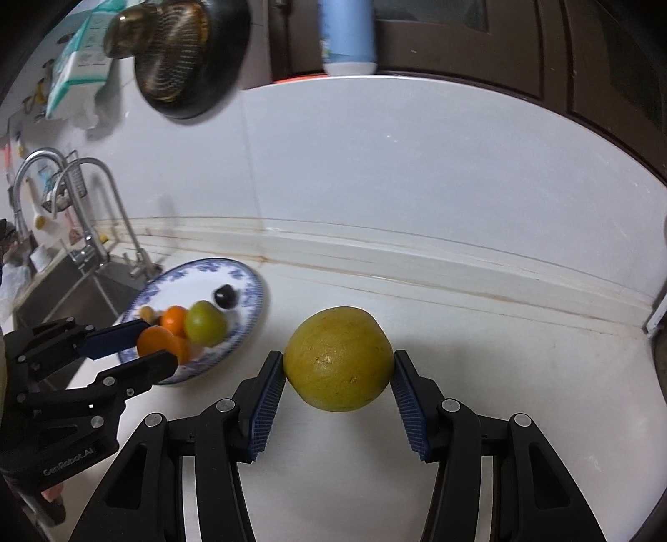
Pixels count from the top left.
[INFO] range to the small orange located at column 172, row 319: 24.0 cm
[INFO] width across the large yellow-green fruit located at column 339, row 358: 4.5 cm
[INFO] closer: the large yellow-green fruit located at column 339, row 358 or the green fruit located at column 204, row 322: The large yellow-green fruit
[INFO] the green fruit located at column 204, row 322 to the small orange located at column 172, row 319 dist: 5.1 cm
